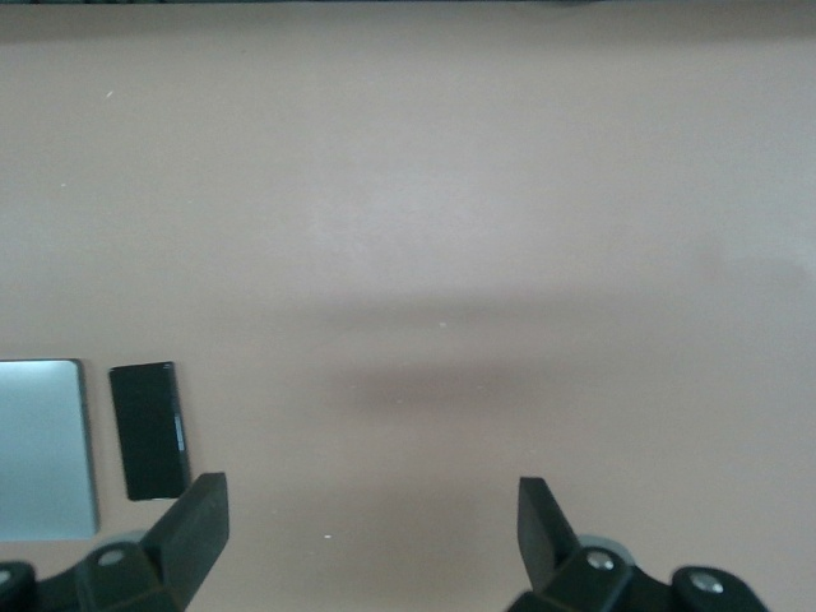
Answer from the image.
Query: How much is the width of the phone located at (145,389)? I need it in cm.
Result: 7.3 cm
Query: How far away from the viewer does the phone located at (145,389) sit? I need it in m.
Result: 0.550 m
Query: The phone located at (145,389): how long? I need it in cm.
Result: 15.8 cm
